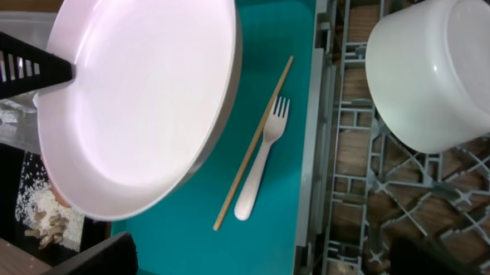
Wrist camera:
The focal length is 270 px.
the dish rack @ (463, 185) L/R = right
end effector tip to the small white cup @ (443, 71) distance = 6.0 inches
camera range to the dish rack @ (463, 185) = 9.8 inches
